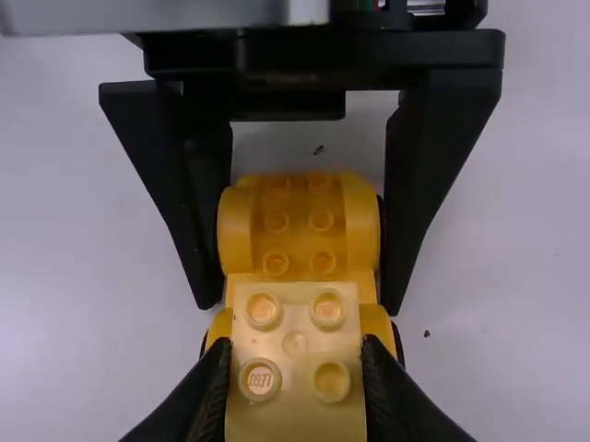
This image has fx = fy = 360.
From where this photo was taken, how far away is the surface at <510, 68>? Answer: about 18.9 centimetres
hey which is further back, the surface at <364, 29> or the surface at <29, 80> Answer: the surface at <29, 80>
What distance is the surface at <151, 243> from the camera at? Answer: about 15.9 centimetres
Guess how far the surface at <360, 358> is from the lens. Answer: about 8.5 centimetres
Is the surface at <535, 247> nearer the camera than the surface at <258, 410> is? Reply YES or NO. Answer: NO
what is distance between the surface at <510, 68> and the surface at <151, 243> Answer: about 20.1 centimetres
